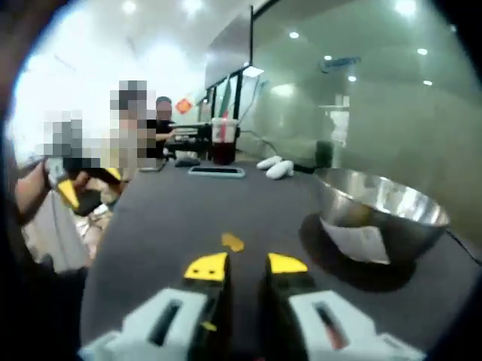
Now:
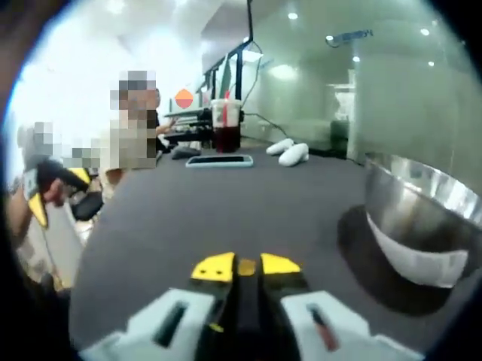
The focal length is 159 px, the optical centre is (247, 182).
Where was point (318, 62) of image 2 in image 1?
[311, 86]
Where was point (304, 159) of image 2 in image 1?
[289, 174]
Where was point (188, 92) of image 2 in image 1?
[189, 102]
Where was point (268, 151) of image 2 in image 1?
[258, 166]
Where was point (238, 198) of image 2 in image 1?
[230, 201]
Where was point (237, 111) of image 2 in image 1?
[234, 129]
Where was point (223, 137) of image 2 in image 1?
[220, 151]
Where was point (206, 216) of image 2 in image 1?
[206, 211]
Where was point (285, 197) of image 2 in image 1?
[266, 202]
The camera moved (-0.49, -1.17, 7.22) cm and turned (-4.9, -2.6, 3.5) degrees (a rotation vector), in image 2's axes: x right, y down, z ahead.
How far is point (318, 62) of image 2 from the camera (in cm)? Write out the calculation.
Same point in image 1: (311, 86)
Lens distortion: too large to triangulate
Depth ≈ 51.0 cm
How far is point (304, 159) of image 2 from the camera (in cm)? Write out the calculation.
Same point in image 1: (289, 174)
Lens distortion: small
With the camera's turn undone = (289, 174) rotated by (4.9, 2.6, -3.5) degrees = (296, 157)
Shift in x = 296 − 304 = -8 px, too small to triangulate
Depth ≈ 43.3 cm
